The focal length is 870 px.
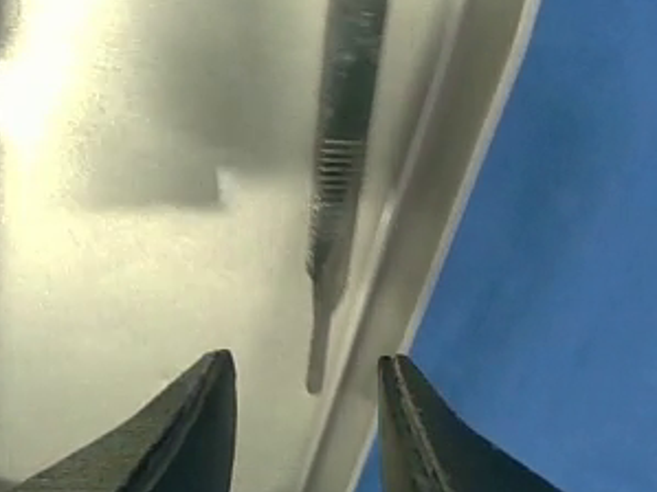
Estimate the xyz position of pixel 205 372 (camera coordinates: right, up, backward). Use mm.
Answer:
(-18, -19, -129)

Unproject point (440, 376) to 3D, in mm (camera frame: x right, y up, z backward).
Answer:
(27, -31, -206)

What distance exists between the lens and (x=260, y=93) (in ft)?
0.548

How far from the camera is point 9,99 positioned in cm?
16.1

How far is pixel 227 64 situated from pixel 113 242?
0.146 feet

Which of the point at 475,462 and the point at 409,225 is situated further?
the point at 409,225

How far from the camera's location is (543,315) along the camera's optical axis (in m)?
0.202

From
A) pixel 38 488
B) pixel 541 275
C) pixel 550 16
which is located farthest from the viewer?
pixel 541 275

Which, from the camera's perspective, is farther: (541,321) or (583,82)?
(541,321)

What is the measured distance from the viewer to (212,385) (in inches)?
4.85

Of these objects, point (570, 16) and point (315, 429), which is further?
point (315, 429)

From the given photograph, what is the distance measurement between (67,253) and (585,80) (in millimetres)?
111

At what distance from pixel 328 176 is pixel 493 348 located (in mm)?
61

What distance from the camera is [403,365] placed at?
0.133m

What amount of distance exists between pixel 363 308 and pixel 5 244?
77 millimetres

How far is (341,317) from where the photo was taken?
19.5cm

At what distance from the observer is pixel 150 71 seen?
0.531 ft

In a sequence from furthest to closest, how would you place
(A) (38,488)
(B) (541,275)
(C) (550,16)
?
(B) (541,275), (C) (550,16), (A) (38,488)

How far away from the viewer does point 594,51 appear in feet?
0.563

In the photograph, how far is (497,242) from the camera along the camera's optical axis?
19.0 cm

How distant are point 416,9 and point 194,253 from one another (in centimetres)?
6.7

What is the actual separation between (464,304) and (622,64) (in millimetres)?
62

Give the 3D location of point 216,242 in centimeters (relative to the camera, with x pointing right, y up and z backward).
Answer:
(-2.3, 0.1, -18.2)
